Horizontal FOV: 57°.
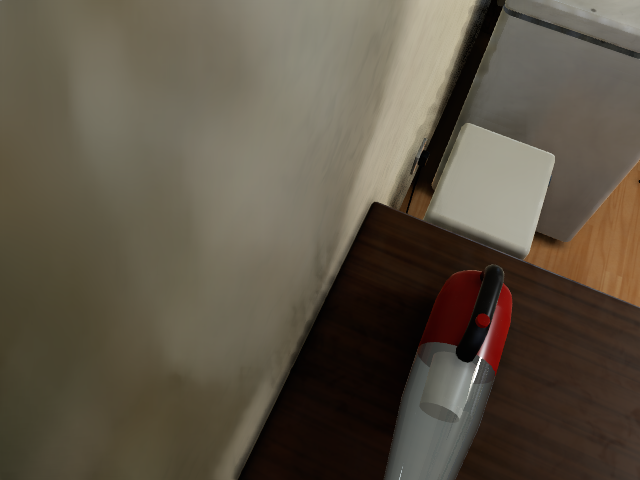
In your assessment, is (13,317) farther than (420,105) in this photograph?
No

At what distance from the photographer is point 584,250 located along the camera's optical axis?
6.756ft

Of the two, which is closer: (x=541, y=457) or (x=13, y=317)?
(x=13, y=317)

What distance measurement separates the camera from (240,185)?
11.44 inches

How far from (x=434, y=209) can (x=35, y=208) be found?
47.41 inches

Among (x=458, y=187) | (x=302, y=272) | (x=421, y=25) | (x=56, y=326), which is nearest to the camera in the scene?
(x=56, y=326)

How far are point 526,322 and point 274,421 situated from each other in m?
0.397

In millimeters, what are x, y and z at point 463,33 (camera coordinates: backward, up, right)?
(-1551, 548, 381)

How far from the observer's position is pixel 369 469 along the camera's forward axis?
739 millimetres

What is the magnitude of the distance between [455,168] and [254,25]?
1195 mm

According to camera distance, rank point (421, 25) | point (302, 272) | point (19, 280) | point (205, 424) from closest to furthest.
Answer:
1. point (19, 280)
2. point (205, 424)
3. point (302, 272)
4. point (421, 25)

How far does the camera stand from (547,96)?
159.4cm

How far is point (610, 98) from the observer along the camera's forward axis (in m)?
1.522

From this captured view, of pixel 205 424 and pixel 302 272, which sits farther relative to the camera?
pixel 302 272

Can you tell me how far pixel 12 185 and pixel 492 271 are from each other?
667 mm

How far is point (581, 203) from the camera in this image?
1846 millimetres

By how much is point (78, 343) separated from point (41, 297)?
3.7 centimetres

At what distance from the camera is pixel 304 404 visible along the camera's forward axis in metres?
0.775

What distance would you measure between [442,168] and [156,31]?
6.190ft

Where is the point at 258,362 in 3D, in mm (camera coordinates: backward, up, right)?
(-547, -115, -57)

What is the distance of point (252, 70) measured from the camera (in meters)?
0.245

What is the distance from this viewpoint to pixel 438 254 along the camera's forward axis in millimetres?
916

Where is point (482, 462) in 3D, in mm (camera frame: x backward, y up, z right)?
(-755, -287, 210)
